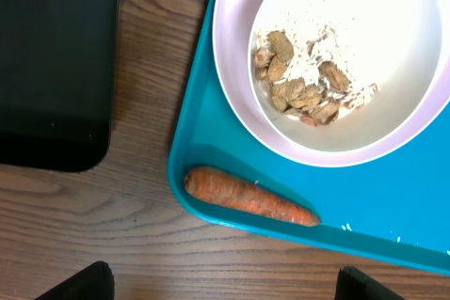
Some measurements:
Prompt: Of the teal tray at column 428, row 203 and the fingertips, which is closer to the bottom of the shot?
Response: the fingertips

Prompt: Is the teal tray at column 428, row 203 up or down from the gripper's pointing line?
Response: down

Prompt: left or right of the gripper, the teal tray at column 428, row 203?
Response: right

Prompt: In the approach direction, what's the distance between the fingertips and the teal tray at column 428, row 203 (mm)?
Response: 171 mm

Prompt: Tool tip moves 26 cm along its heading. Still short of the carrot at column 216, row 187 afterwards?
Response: nope

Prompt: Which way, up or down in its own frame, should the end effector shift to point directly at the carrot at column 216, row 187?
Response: down

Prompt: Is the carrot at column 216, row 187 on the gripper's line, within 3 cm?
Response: nope

